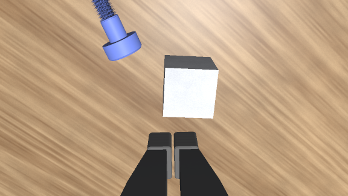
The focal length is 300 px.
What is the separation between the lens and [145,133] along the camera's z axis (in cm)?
30.0

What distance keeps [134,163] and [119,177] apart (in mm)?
23

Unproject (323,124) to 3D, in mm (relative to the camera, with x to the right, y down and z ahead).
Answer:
(151, 26, 304)

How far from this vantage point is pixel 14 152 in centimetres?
30.2

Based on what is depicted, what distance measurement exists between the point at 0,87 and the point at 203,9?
0.197 m

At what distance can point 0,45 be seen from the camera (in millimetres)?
262

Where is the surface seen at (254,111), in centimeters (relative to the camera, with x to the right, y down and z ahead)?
(7.9, 1.3, 29.6)

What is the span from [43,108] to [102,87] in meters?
0.061

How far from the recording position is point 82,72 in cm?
27.4

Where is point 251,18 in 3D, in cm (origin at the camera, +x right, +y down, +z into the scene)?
(6.7, -6.9, 26.2)

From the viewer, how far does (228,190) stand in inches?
12.98

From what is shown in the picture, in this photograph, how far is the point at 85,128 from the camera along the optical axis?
29.5 centimetres

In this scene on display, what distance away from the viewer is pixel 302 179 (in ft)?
1.077

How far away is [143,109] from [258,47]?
0.122 m

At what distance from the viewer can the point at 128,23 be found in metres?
0.259

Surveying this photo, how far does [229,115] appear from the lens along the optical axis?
29.6 centimetres

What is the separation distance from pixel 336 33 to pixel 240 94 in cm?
10.0
